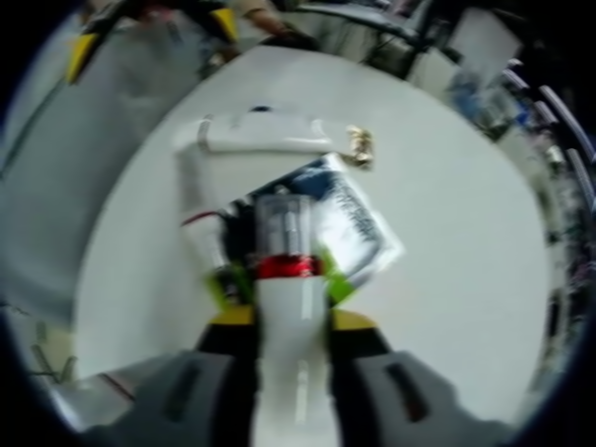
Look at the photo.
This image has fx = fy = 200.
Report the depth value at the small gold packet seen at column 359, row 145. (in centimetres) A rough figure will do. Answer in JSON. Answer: {"result_cm": 20}
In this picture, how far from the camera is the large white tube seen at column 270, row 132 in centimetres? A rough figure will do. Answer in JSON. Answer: {"result_cm": 17}
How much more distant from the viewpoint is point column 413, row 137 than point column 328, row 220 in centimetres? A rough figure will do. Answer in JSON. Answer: {"result_cm": 7}
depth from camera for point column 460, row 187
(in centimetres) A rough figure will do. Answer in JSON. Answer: {"result_cm": 21}
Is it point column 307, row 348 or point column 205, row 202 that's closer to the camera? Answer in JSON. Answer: {"result": "point column 307, row 348"}
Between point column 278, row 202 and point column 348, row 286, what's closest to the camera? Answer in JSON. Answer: {"result": "point column 278, row 202"}
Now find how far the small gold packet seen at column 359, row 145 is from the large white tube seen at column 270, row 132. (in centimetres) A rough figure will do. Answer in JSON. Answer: {"result_cm": 10}
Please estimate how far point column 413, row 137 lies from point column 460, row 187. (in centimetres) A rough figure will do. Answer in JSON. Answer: {"result_cm": 10}
